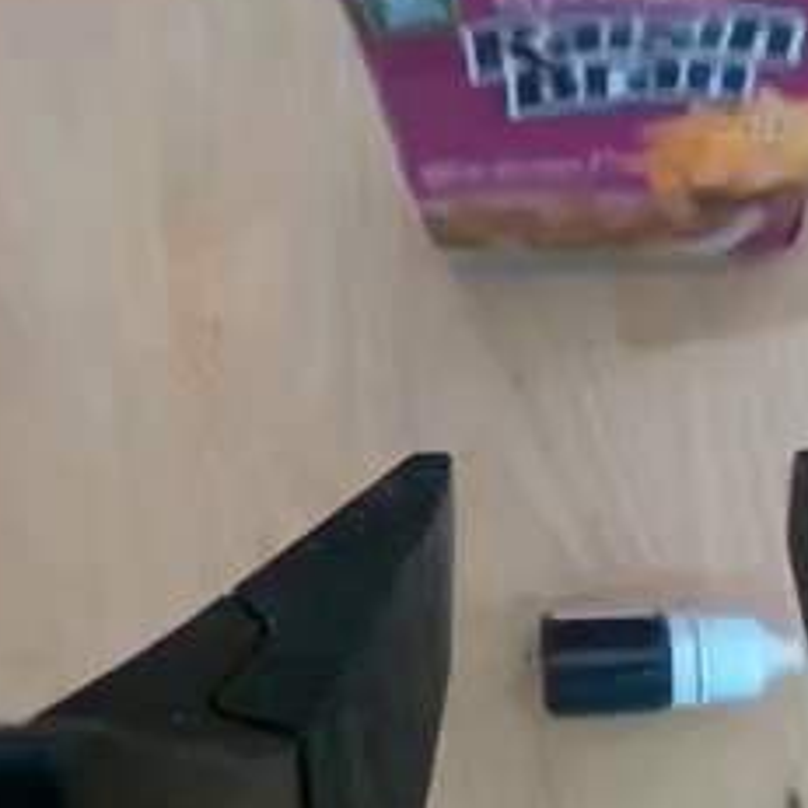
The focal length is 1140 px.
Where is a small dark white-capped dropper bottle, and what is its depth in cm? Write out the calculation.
Location: (631, 662)
Endpoints: (671, 613), (674, 707)
Size in pixels = √((674 − 671)² + (707 − 613)²) = 94 px
Real size ≈ 1.7 cm
Depth = focal length × real size / size in pixels = 1140 × 1.7 / 94 = 20.6 cm
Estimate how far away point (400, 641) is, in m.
0.078
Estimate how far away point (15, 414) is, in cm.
23.7
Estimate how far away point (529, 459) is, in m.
0.232
